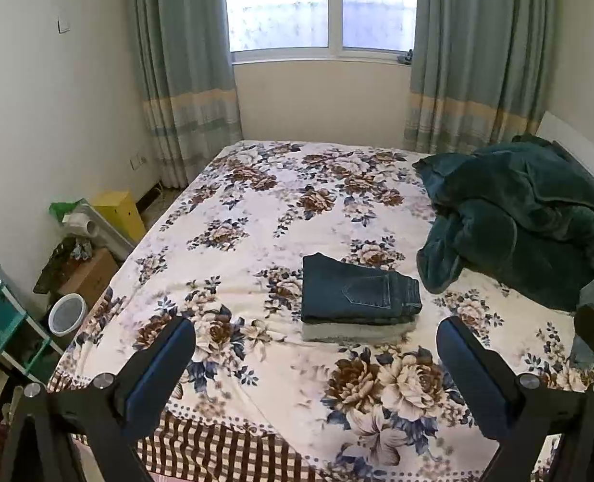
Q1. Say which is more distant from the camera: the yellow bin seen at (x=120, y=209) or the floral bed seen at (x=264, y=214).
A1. the yellow bin

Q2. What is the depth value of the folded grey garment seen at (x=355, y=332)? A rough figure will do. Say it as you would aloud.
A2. seventy-two centimetres

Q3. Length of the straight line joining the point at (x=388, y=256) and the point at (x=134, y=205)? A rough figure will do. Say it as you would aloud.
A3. one hundred sixty-three centimetres

